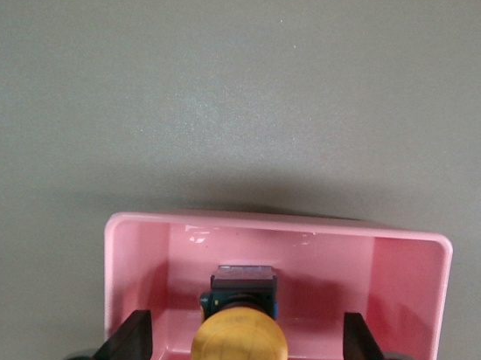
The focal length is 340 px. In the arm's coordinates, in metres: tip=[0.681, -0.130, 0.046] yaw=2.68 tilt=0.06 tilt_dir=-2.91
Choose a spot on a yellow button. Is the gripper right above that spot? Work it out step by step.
Yellow button: pixel (240, 350)
Spot straight below the gripper: (251, 321)
Offset right in the image: about -0.004 m
Offset up in the image: about 0.003 m
Image right, in the arm's axes = (cos(yaw), sin(yaw)) = (cos(2.68), sin(2.68)) = (-0.895, 0.445)
Image up, in the arm's axes = (-sin(yaw), cos(yaw)) = (-0.445, -0.895)
Move = offset right * image right + offset up * image up = -0.004 * (-0.895, 0.445) + 0.003 * (-0.445, -0.895) = (0.002, -0.004) m
New position = tip + move = (0.681, -0.130) + (0.002, -0.004) = (0.683, -0.134) m
Length of the move = sqrt(0.002^2 + (-0.004)^2) = 0.004 m
Lined up (within 0.02 m)? 0.004 < 0.02, so yes
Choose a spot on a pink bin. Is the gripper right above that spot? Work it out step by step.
Pink bin: pixel (279, 225)
Spot straight below the gripper: (251, 321)
Offset right in the image: about 0.014 m
Offset up in the image: about 0.049 m
Image right, in the arm's axes = (cos(yaw), sin(yaw)) = (cos(2.68), sin(2.68)) = (-0.895, 0.445)
Image up, in the arm's axes = (-sin(yaw), cos(yaw)) = (-0.445, -0.895)
Move = offset right * image right + offset up * image up = 0.014 * (-0.895, 0.445) + 0.049 * (-0.445, -0.895) = (-0.034, -0.038) m
New position = tip + move = (0.681, -0.130) + (-0.034, -0.038) = (0.647, -0.168) m
Length of the move = sqrt((-0.034)^2 + (-0.038)^2) = 0.051 m
Lined up (within 0.02 m)? 0.051 >= 0.02, so no
